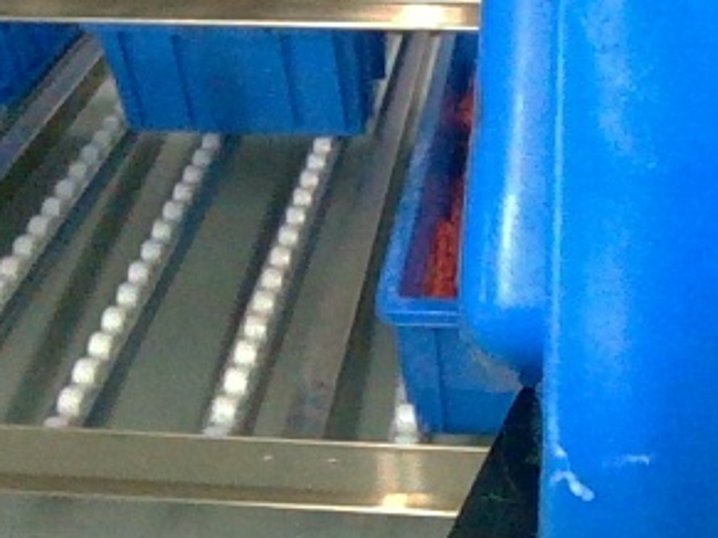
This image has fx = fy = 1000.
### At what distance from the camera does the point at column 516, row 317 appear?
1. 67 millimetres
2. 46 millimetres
1.

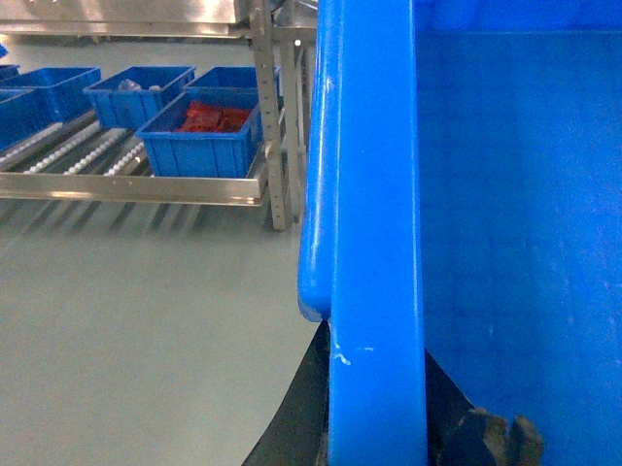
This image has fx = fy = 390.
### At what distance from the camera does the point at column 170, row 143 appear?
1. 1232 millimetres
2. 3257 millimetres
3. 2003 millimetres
1.

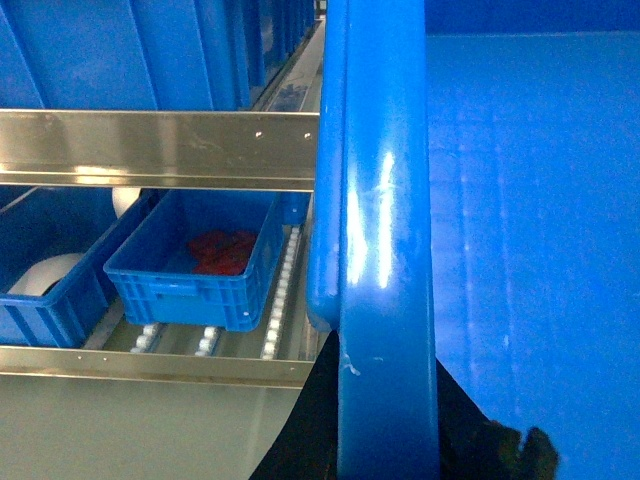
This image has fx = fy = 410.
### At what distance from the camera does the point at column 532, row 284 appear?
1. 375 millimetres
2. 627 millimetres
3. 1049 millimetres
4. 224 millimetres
4.

